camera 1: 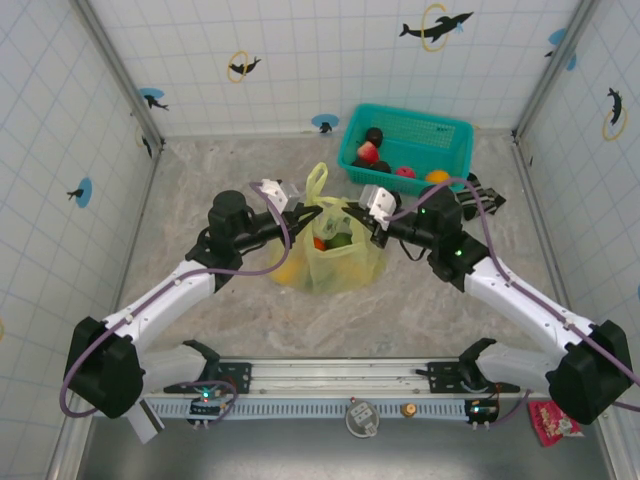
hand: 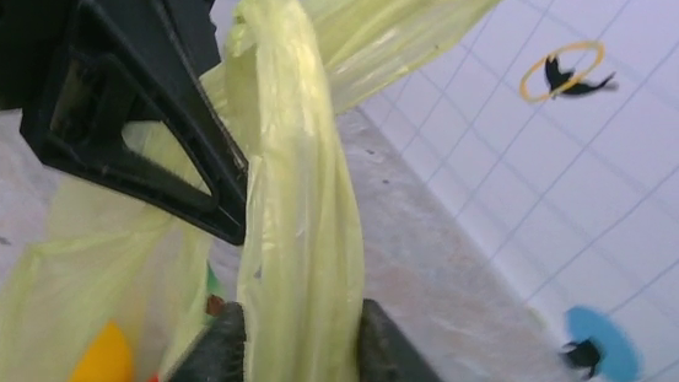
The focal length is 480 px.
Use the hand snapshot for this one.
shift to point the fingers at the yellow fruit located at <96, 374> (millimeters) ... left: 130 / down: 191
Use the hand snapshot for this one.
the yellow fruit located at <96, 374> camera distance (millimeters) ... 308
